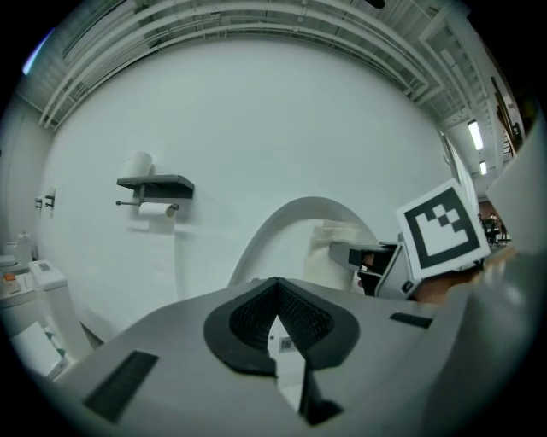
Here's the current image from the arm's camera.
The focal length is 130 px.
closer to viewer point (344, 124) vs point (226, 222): Point (226, 222)
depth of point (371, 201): 454 millimetres
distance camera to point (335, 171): 447 millimetres
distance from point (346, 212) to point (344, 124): 498 millimetres
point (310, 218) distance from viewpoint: 286 millimetres
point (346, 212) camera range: 275 millimetres
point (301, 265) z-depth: 250 millimetres
